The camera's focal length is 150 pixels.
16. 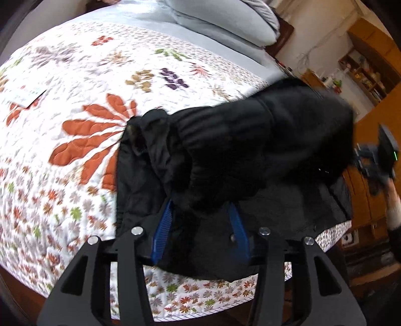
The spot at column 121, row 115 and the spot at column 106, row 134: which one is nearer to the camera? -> spot at column 106, row 134
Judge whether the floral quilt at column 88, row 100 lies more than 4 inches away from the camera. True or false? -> true
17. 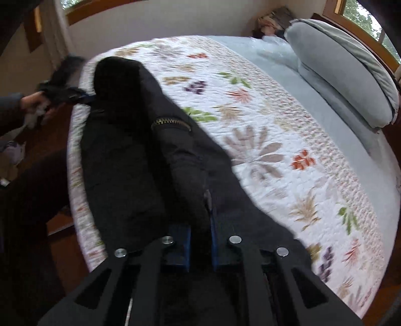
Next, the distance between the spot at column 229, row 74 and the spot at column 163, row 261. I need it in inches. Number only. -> 25.0
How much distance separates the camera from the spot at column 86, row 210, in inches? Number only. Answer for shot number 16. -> 4.9
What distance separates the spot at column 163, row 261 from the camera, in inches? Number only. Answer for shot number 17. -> 2.7
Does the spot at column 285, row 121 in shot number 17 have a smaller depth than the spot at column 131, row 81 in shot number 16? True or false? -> false
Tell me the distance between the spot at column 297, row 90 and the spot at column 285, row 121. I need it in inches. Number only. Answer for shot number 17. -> 13.6
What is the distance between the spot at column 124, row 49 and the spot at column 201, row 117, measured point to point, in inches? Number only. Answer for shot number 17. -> 25.8
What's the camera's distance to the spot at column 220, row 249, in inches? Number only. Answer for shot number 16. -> 6.5
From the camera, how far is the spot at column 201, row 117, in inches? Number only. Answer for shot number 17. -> 14.8
